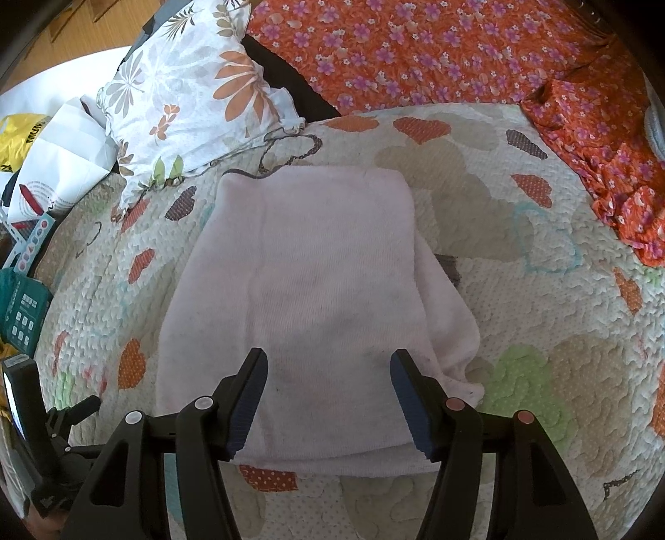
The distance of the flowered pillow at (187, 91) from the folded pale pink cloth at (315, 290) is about 434 millimetres.
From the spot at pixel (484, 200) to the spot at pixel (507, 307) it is 123 millimetres.
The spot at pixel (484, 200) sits 219 millimetres from the camera.
